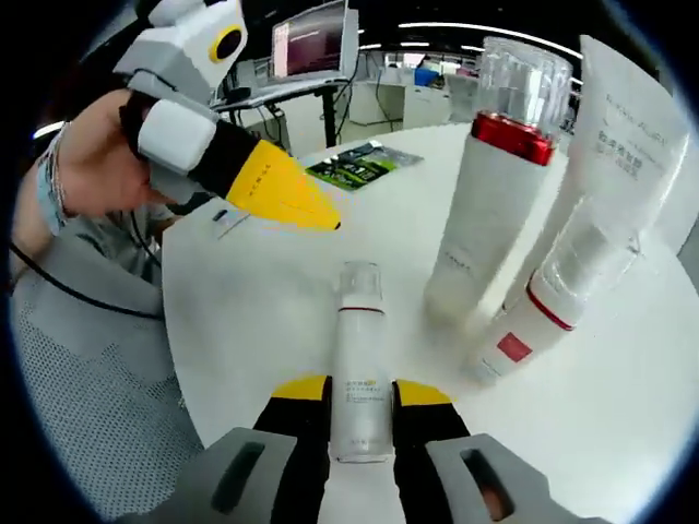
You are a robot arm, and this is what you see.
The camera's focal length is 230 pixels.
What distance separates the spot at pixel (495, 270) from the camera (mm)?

109

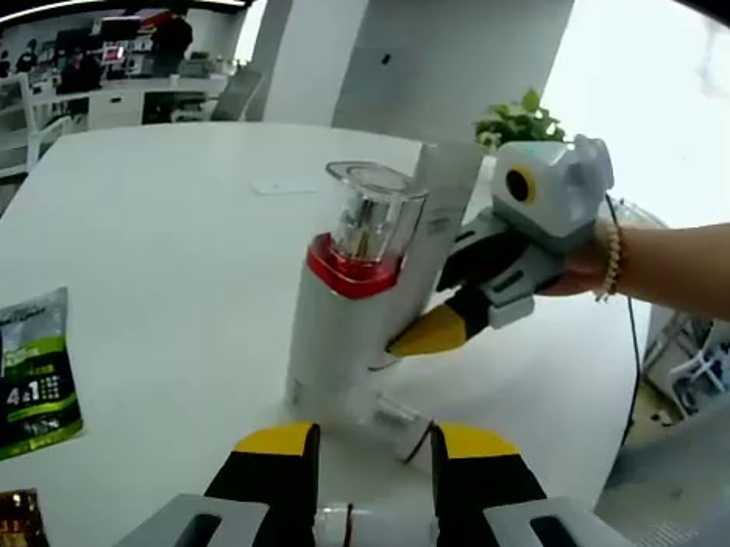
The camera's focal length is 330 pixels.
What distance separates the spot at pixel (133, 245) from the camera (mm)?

303

